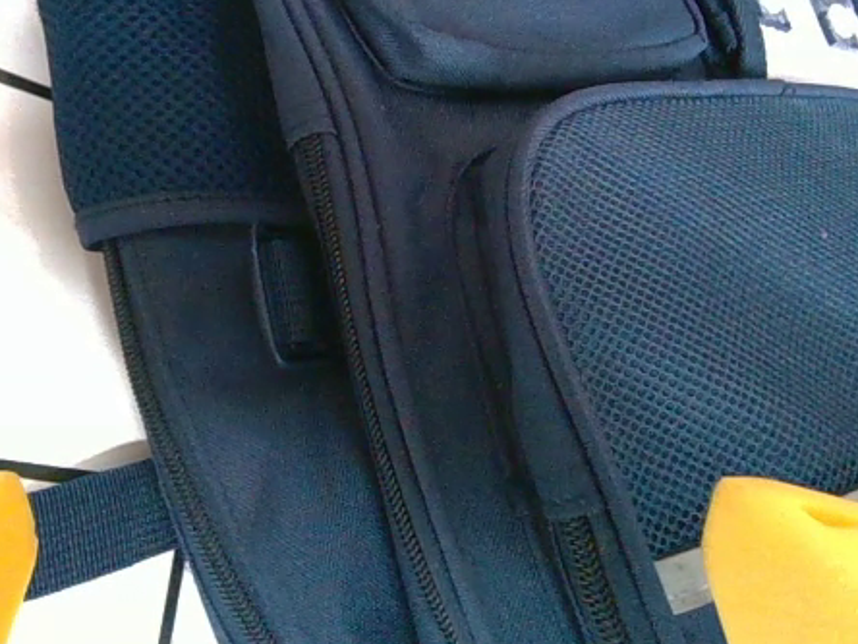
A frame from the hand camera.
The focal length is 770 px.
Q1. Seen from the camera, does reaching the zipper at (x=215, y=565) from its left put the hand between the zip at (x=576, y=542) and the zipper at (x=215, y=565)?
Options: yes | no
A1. no

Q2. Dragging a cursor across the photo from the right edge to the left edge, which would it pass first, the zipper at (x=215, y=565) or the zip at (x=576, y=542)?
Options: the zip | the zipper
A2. the zip

